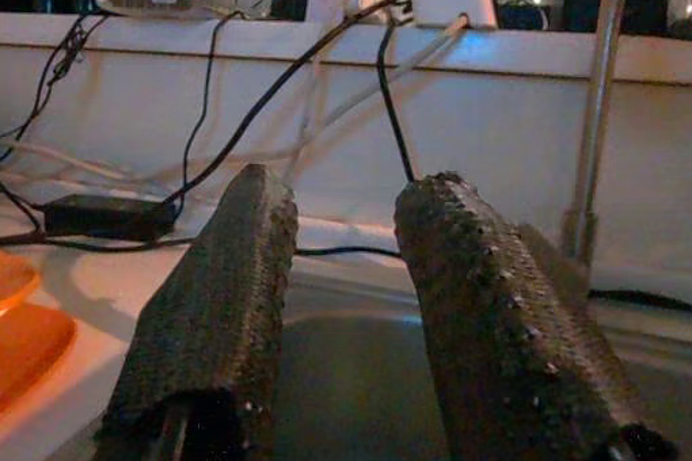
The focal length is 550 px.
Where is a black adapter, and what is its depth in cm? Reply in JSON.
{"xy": [95, 216], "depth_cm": 57.8}
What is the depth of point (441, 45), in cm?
48.7
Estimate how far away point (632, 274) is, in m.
0.483
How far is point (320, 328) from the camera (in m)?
0.445
